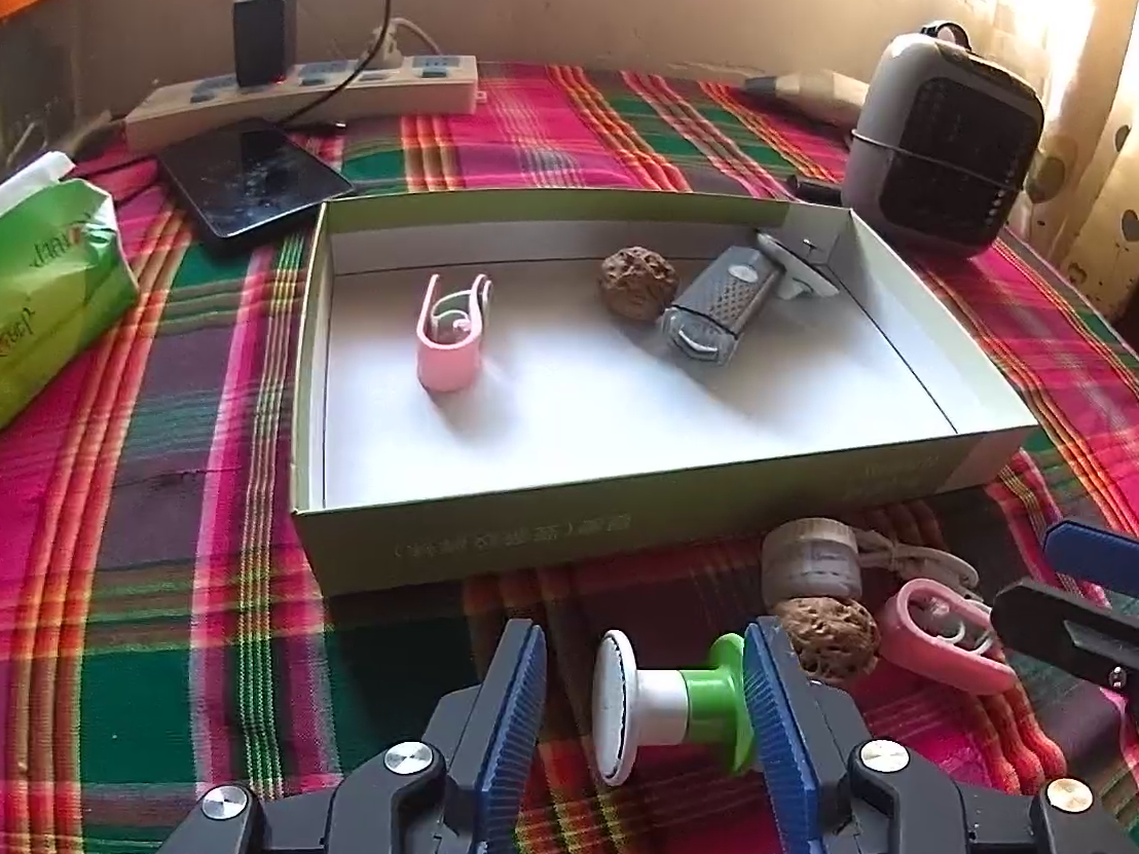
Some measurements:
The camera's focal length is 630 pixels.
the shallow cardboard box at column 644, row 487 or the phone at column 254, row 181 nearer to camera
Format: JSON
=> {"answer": "shallow cardboard box"}
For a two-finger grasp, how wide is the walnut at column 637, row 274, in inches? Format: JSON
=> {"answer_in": 1.2}
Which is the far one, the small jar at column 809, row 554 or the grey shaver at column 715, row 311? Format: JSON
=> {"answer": "grey shaver"}
